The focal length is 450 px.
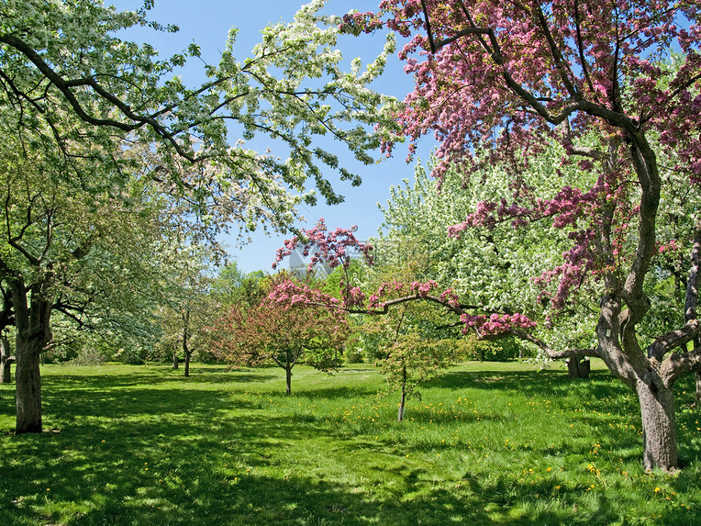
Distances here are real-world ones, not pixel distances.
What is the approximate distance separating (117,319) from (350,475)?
1170cm

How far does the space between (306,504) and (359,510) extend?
86cm

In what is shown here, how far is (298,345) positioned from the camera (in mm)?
21197

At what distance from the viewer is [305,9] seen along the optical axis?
251 inches

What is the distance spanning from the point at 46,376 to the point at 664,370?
111 ft

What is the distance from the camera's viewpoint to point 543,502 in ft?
21.3

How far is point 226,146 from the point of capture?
229 inches

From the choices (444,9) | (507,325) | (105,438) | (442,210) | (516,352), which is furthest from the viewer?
(516,352)

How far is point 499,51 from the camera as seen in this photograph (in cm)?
614

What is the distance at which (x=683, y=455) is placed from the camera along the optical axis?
797cm

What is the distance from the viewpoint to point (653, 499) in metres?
6.15

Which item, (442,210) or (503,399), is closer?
(503,399)

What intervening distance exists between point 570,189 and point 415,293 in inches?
142

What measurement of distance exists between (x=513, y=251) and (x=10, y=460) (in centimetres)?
1635

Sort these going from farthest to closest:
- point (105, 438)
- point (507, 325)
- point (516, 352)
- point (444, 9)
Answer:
point (516, 352)
point (105, 438)
point (507, 325)
point (444, 9)

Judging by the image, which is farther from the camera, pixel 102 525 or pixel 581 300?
pixel 581 300

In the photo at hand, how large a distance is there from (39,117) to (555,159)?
61.2ft

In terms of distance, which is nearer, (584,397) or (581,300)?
(581,300)

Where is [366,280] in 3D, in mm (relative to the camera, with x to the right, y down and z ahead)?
(875, 933, 23971)

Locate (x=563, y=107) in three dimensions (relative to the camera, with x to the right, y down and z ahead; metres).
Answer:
(3.02, -2.19, 6.25)

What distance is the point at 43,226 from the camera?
1207 centimetres

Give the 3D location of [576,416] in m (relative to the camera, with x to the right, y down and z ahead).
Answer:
(6.37, 4.31, 12.44)

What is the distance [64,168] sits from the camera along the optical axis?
6882mm
